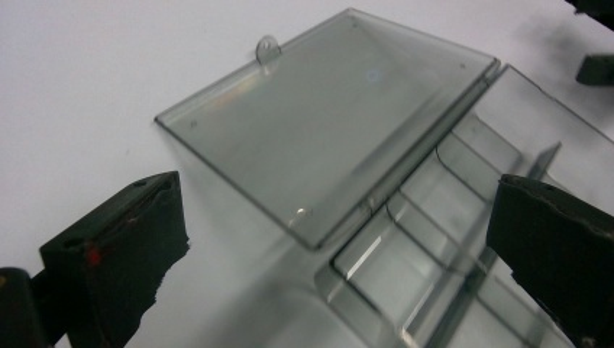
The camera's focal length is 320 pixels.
### the surface at (145, 326) vs the surface at (488, 184), which is further away
surface at (488, 184)

### Find the lid and give the pixel. Don't guess: give "can't see it" if it isn't shown.
(326, 123)

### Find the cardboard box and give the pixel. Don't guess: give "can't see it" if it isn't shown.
can't see it

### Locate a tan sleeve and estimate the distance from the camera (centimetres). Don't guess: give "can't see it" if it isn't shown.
can't see it

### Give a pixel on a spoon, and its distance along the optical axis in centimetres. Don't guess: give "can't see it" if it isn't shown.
can't see it

